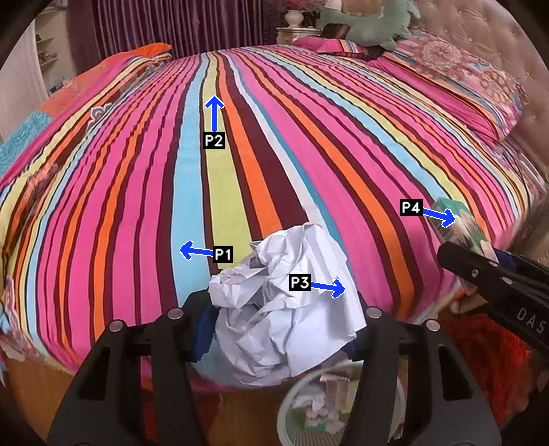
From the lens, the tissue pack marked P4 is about 10.4 cm away.
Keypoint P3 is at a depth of 6.3 cm.
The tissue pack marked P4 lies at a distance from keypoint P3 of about 10.9 cm.
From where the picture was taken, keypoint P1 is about 16.0 cm away.
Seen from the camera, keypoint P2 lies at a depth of 35.3 cm.
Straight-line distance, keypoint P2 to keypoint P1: 33.3 cm.
